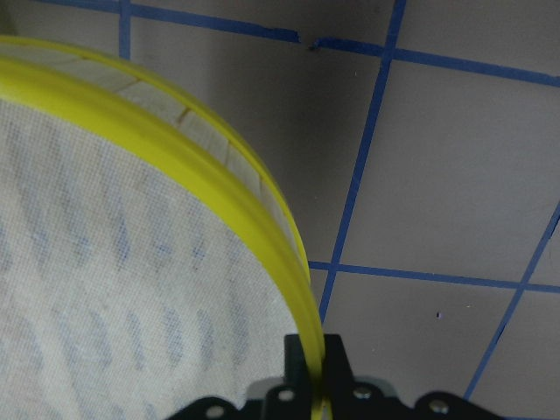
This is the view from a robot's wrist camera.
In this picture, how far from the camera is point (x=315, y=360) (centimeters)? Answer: 13.0 cm.
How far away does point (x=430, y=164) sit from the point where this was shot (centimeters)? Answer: 42.2 cm.
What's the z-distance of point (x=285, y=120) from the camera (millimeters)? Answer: 393 mm.
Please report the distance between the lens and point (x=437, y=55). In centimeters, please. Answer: 37.5 cm.
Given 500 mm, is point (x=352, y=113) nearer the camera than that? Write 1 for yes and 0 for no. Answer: 1
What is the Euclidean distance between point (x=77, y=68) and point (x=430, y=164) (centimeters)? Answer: 37.6 cm.
